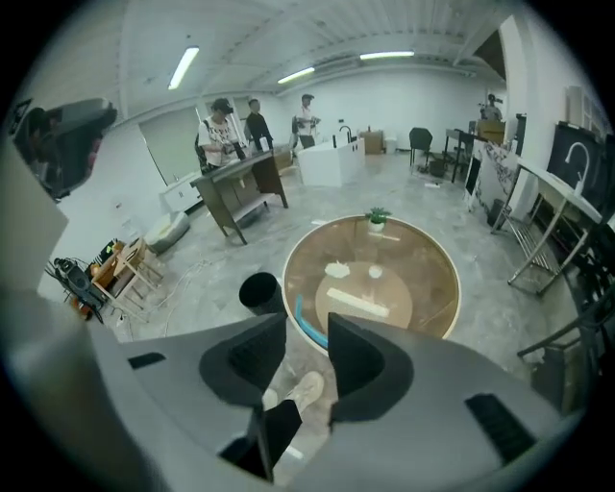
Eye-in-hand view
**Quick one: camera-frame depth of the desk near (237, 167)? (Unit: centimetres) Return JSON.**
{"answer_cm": 110.2}

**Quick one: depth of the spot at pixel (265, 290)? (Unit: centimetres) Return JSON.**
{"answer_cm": 82.8}

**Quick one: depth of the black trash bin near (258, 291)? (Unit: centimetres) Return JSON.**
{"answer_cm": 80.7}

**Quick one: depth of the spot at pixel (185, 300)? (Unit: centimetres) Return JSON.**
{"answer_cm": 99.6}

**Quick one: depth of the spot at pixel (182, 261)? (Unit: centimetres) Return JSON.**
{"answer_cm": 143.5}

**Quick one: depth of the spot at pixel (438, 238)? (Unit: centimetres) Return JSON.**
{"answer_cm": 94.8}

